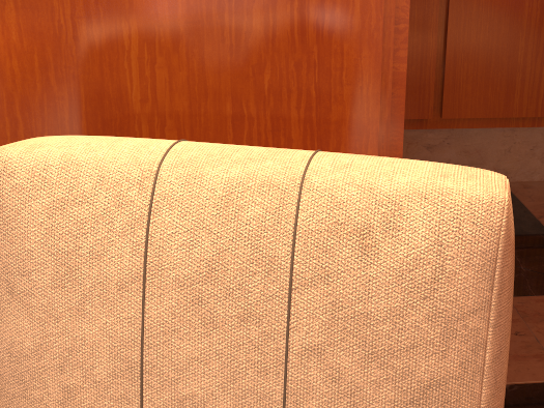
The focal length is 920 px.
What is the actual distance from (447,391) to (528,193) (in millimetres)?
3002

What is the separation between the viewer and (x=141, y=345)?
91cm

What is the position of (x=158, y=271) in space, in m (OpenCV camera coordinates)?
(-0.11, 0.07, 0.90)

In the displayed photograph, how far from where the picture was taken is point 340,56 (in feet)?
4.46

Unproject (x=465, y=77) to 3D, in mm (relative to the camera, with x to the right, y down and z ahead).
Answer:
(772, -506, 3635)

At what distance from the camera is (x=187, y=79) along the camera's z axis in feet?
4.44

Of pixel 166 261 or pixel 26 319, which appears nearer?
pixel 166 261

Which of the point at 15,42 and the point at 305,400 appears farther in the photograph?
the point at 15,42

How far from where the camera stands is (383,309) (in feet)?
2.78

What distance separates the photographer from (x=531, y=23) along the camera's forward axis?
3.58 metres

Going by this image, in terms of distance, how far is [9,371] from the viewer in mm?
977

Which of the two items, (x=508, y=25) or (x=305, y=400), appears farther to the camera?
(x=508, y=25)

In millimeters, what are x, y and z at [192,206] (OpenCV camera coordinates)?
(-76, 3, 891)

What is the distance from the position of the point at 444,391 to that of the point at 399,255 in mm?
139

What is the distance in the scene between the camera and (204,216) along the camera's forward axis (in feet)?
2.91

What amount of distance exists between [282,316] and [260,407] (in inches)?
3.7

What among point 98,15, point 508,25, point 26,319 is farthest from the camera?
point 508,25

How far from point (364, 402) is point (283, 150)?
0.26m

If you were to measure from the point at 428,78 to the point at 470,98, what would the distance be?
0.20m

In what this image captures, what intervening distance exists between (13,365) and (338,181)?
39 centimetres

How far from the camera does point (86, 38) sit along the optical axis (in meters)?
1.33

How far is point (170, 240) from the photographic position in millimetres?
892

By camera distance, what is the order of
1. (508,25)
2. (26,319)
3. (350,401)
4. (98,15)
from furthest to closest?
1. (508,25)
2. (98,15)
3. (26,319)
4. (350,401)
